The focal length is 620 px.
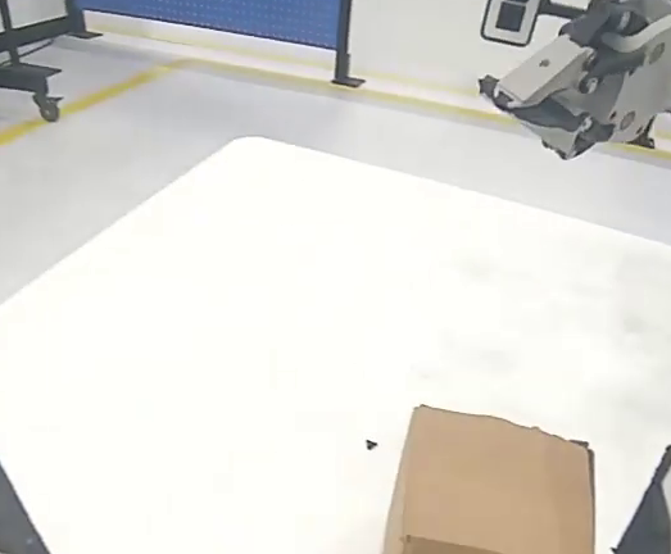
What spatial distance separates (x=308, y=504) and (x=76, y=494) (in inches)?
4.80

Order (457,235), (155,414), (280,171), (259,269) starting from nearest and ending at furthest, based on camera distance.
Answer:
(155,414) → (259,269) → (457,235) → (280,171)

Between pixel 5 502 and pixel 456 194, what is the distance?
25.90 inches

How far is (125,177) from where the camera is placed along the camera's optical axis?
7.013 ft

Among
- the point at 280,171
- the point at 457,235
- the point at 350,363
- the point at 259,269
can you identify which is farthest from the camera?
the point at 280,171

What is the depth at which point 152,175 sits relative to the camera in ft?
7.143

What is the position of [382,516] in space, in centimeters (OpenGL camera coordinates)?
(2.6, -12.8, -31.6)

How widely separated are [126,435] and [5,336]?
129mm

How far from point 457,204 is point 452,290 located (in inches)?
7.08

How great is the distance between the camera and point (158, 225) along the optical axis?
570mm

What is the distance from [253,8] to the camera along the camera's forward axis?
328.1 cm

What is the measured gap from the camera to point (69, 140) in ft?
7.846

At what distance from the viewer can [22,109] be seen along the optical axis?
2.614 meters

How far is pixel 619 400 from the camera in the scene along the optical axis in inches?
16.93

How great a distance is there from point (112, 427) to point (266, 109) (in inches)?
104.10

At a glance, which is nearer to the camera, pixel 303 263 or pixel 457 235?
pixel 303 263

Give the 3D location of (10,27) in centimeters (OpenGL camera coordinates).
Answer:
(-147.8, 112.5, -305.9)

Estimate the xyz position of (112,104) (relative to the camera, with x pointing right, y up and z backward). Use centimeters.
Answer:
(-93.0, 70.6, -276.6)

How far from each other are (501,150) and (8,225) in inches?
74.19

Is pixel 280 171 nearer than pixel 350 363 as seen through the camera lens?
No

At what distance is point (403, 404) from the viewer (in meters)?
0.399

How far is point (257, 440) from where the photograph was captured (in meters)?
0.356
